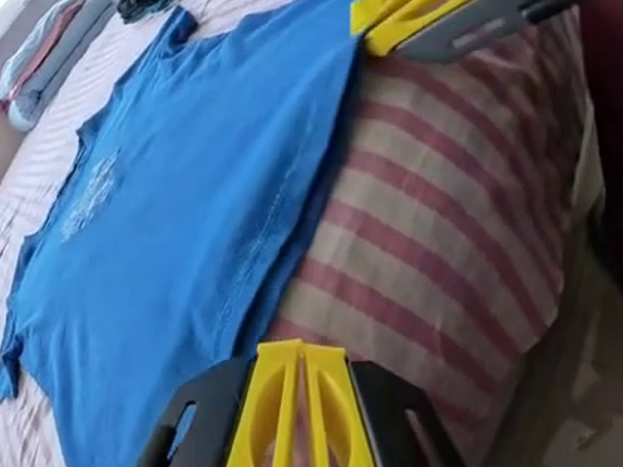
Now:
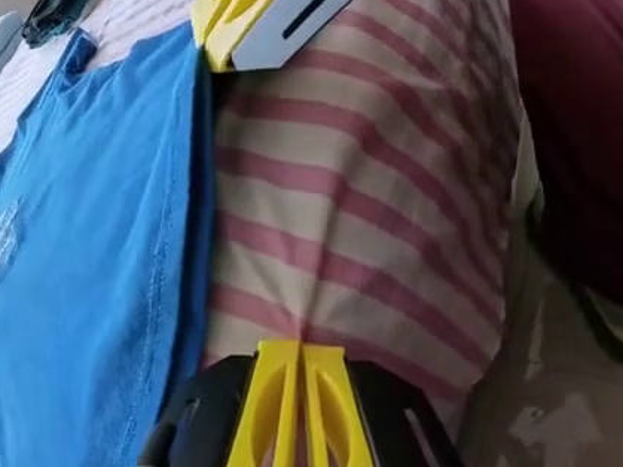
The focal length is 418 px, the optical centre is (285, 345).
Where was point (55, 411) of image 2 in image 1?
[150, 316]
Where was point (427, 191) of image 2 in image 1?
[493, 158]
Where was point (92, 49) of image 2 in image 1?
[195, 24]
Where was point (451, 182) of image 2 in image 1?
[517, 147]
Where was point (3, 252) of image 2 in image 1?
[100, 193]
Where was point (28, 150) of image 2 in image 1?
[127, 110]
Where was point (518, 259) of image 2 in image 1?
[576, 262]
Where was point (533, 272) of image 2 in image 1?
[589, 276]
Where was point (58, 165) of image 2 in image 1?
[162, 120]
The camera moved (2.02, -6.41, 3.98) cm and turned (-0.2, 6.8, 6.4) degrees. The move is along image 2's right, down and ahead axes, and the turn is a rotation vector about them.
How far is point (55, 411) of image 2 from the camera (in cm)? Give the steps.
Same point in image 1: (150, 316)
Lens distortion: too large to triangulate
Depth by eye: about 30.5 cm
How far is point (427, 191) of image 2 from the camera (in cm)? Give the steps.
Same point in image 1: (493, 158)
Lens distortion: too large to triangulate
Depth by eye: about 26.2 cm
